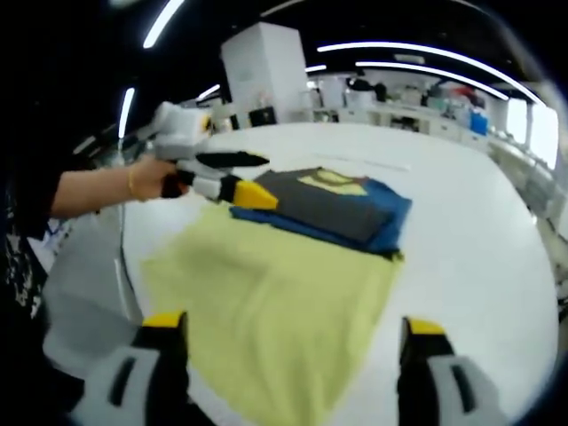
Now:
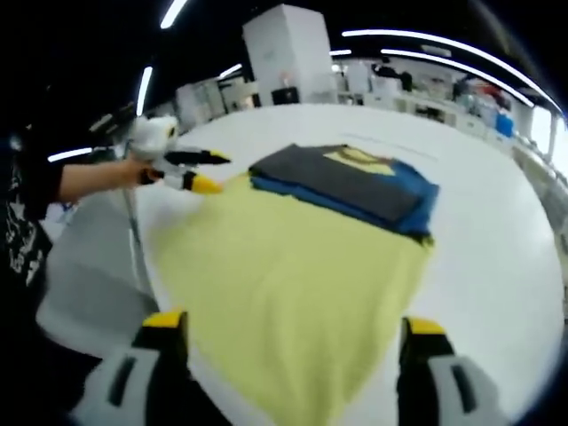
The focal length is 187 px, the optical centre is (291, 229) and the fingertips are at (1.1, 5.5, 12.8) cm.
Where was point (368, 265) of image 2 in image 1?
[340, 286]
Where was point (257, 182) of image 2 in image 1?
[236, 211]
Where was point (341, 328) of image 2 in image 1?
[317, 345]
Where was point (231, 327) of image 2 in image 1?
[219, 345]
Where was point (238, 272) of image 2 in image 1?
[222, 297]
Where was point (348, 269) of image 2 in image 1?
[321, 291]
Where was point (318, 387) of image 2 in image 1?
[301, 398]
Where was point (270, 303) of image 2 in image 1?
[252, 323]
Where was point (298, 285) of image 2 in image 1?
[277, 307]
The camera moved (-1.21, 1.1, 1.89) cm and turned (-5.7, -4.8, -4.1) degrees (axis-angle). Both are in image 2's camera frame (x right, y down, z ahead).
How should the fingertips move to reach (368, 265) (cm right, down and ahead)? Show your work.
Same point in image 1: (340, 286)
Lens distortion: too large to triangulate
Depth ≈ 17.7 cm
Right of the camera ≈ 7.9 cm
Down from the camera ≈ 3.7 cm
Offset = (right, down, depth) − fingertips = (7.9, 3.7, 17.7) − (1.1, 5.5, 12.8) = (6.8, -1.8, 4.9) cm
Is that point where the fingertips would close? no
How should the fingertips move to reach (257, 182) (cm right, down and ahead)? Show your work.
Same point in image 1: (236, 211)
Lens distortion: small
Corrected for the turn = (236, 211) rotated by (5.7, 4.8, 4.1) degrees = (254, 189)
Shift in y = 189 − 182 = 7 px, too small to triangulate
Depth ≈ 32.3 cm
Right of the camera ≈ -6.0 cm
Down from the camera ≈ -8.5 cm
Offset = (right, down, depth) − fingertips = (-6.0, -8.5, 32.3) − (1.1, 5.5, 12.8) = (-7.1, -14.0, 19.5) cm
Is that point where the fingertips would close? no
